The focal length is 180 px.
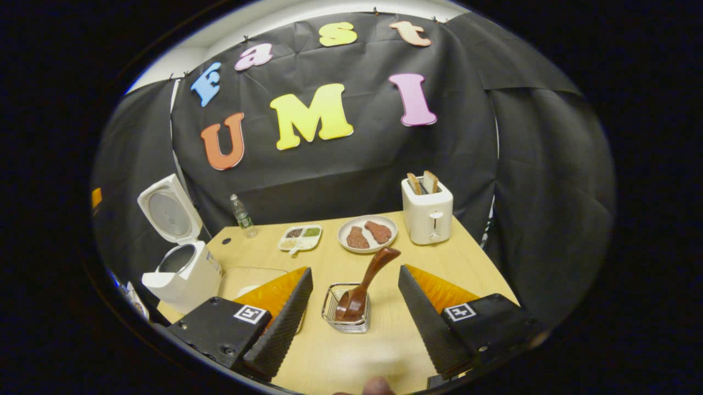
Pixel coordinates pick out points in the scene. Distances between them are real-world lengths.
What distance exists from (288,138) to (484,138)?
0.93m

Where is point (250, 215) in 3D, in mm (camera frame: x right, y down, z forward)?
(-538, 82, 812)

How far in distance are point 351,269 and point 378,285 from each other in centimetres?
9.7

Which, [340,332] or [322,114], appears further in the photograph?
[322,114]

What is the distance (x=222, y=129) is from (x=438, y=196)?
0.99 metres

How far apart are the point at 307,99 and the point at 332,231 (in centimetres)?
65.2

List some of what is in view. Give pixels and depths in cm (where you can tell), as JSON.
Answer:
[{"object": "table", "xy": [384, 340]}, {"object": "wooden spoon", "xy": [365, 282], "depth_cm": 26.0}, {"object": "bottle", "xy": [241, 216], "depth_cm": 62.9}, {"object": "chopstick holder", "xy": [351, 327], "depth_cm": 23.4}, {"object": "rice cooker", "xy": [183, 272]}, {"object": "divided dish", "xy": [300, 237], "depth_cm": 61.4}]

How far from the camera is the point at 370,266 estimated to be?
0.26m

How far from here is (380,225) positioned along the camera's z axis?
591mm

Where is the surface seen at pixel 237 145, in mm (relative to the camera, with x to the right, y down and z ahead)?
(-559, -315, 674)

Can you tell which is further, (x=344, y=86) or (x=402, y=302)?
(x=344, y=86)

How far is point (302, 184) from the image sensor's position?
29.49 inches

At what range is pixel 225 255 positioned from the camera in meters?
0.56

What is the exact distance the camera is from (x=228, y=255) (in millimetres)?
557

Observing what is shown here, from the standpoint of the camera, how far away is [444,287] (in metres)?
0.10

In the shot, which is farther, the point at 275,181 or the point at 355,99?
the point at 275,181

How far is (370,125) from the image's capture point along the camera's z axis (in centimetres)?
65.7

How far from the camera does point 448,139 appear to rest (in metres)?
0.65
